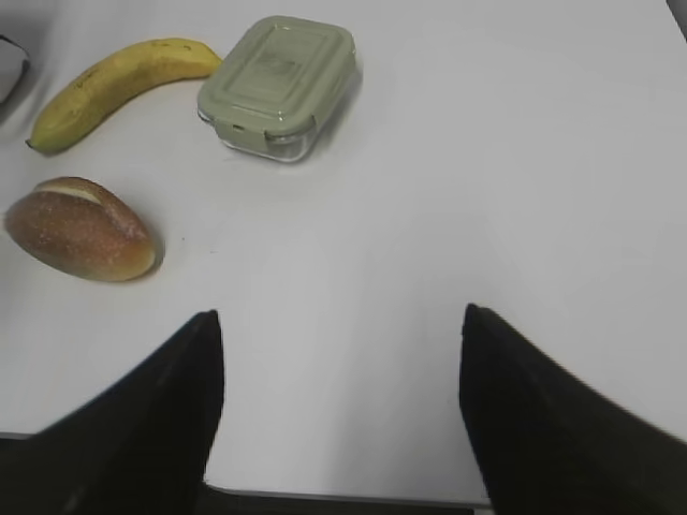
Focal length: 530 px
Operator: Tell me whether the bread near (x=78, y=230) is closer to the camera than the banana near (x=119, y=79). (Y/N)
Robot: Y
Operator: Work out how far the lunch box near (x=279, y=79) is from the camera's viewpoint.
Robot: 436 mm
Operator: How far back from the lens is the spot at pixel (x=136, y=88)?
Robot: 519 mm
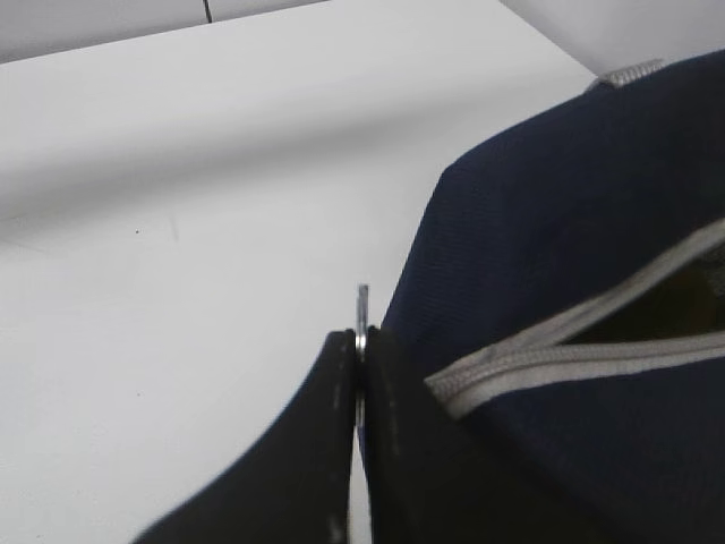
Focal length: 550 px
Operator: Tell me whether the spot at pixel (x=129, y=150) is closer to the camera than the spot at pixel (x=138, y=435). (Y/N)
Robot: N
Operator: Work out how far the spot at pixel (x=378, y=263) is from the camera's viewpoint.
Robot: 410 mm
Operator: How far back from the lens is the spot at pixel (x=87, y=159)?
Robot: 508 mm
